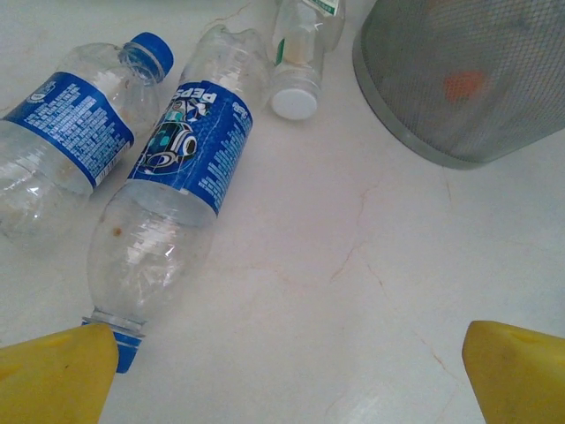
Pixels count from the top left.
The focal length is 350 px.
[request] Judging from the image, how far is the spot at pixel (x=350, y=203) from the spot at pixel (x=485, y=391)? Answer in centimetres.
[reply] 21.9
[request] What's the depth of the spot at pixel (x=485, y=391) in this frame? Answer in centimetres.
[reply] 8.5
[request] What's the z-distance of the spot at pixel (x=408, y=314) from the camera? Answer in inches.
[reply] 11.0
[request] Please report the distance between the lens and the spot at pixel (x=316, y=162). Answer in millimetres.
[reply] 301
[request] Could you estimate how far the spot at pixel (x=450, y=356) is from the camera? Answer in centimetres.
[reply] 27.8
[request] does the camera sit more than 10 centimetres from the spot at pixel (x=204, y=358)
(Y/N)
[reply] Y.
